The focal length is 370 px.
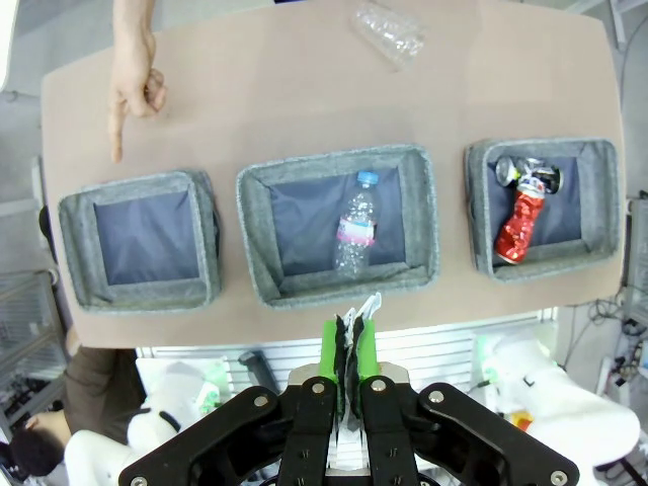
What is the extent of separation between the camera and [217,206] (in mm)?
603

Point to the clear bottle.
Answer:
(356,226)

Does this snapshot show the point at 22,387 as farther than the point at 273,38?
Yes

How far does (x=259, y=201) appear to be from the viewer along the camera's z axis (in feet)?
1.919

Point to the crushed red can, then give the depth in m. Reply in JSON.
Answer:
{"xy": [518, 226], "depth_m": 0.542}

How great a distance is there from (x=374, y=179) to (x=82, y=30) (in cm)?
173.3

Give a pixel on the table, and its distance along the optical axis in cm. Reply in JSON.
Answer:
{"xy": [254, 61], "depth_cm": 55.2}

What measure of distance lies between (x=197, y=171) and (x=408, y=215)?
0.359m

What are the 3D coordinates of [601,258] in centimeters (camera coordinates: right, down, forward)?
(49.8, 1.8, 54.0)

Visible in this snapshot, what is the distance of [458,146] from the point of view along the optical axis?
0.575 metres

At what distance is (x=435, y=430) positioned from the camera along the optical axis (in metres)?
0.095

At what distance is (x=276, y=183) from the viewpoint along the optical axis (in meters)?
0.586

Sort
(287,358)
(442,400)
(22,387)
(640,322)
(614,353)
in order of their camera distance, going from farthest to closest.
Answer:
(614,353) → (22,387) → (640,322) → (287,358) → (442,400)

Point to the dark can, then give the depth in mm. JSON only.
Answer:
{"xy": [532, 175], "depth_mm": 541}

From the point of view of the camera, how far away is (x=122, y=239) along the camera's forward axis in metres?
0.613

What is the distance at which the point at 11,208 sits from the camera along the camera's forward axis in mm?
1264

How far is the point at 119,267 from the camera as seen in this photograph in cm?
62.5

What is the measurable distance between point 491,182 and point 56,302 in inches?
79.68

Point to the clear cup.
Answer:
[390, 30]

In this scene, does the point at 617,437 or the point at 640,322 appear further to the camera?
the point at 640,322

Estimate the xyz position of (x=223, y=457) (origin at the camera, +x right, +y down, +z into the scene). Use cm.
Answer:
(-3.0, 6.0, 9.1)
